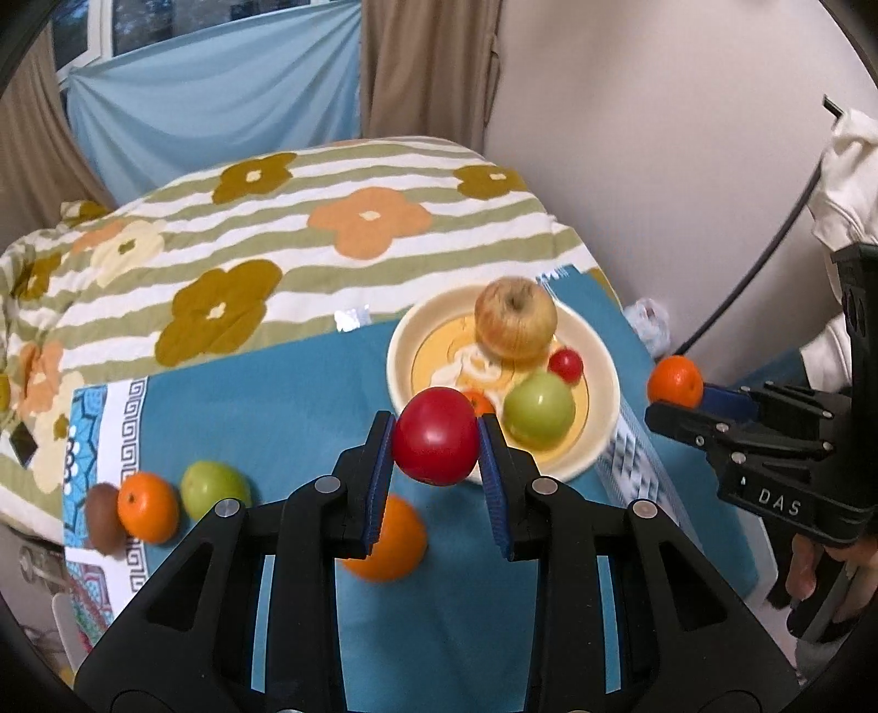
Tell me how wide the small red tomato seen at x=437, y=429 is. (Unit: centimeters) Digits only. -> 2.8
The green apple seen at x=541, y=407: how wide? (Unit: centimeters) Digits only. -> 5.5
How far does the camera sit from the small red tomato seen at x=437, y=429? (Unit: centimeters) Digits only. -> 10.2
I want to know how far the green apple seen at x=541, y=407 is from the camera. (Unit: centimeters) Digits only. -> 22.3
